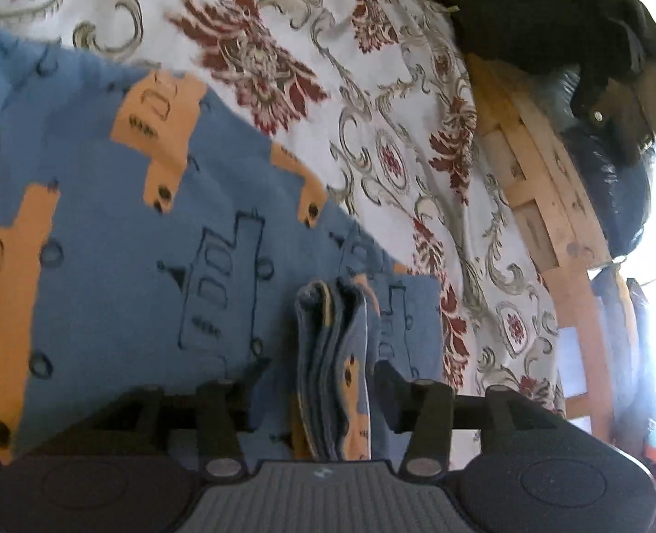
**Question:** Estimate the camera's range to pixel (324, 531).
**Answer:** about 43mm

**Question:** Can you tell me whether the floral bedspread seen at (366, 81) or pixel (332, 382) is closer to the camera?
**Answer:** pixel (332, 382)

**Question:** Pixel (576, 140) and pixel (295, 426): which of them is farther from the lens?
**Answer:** pixel (576, 140)

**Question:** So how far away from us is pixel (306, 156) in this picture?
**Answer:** about 256mm

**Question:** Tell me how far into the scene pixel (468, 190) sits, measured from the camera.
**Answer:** about 462mm

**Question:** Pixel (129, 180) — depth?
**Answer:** about 125mm

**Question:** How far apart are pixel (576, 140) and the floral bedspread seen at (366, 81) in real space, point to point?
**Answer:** about 468mm

